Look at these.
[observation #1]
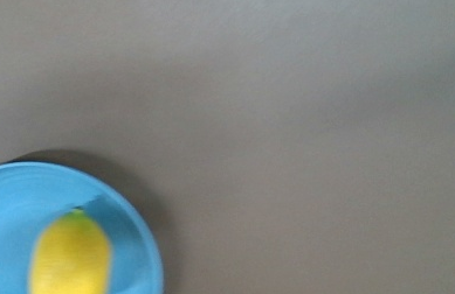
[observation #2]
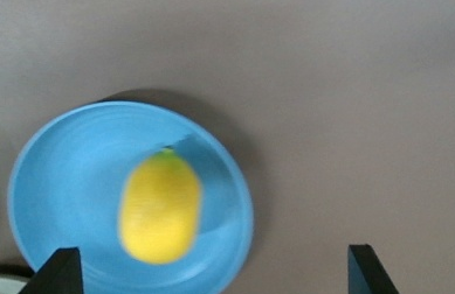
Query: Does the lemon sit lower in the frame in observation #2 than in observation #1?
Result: no
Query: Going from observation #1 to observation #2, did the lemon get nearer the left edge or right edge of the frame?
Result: right edge
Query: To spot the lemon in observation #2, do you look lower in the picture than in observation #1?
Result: no
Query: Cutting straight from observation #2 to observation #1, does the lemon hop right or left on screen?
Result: left
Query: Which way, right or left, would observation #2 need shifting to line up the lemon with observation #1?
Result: left
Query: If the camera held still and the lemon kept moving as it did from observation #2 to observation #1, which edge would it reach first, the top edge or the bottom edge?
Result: the bottom edge
